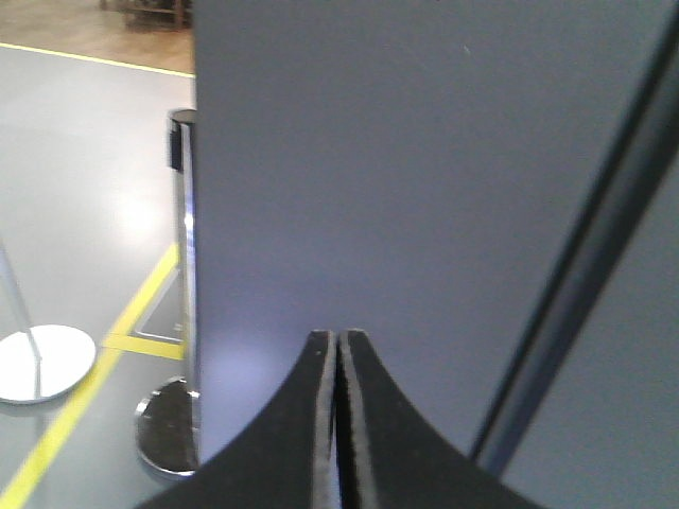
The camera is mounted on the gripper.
Work out which of pixel (106, 146) and the door at (371, 191) is closer to the camera. Answer in a sentence.

The door at (371, 191) is closest.

Taking pixel (228, 367) as the reference, how far behind it is pixel (172, 450) in depth? Answer in a sentence.

That's about 0.63 meters.

Range to pixel (150, 408)? Answer in a sentence.

Its depth is about 1.39 meters.

The door at (371, 191) from pixel (625, 109), distance? Tell me briefly.

About 0.22 meters apart.

i need the depth for pixel (123, 226)
Answer in a sentence.

I'd say 2.15 meters.

how much further back is pixel (82, 385) compared to pixel (625, 109)
Answer in a sentence.

It's 1.05 meters deeper.

